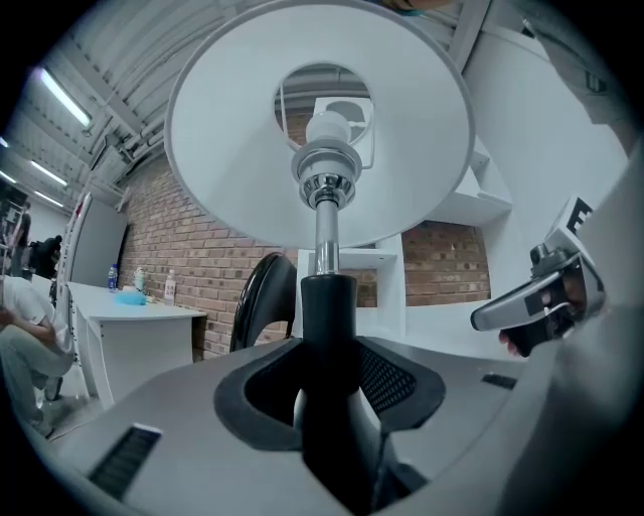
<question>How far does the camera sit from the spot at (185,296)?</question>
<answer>71.9 centimeters.</answer>
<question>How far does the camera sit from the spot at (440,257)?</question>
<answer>69.1 centimeters.</answer>
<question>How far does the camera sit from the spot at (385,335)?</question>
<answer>41.7 centimeters.</answer>
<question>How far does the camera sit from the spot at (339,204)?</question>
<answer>12.2 centimeters.</answer>
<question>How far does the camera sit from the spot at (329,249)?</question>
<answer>11.0 centimeters.</answer>
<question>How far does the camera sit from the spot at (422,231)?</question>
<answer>72.8 centimeters.</answer>
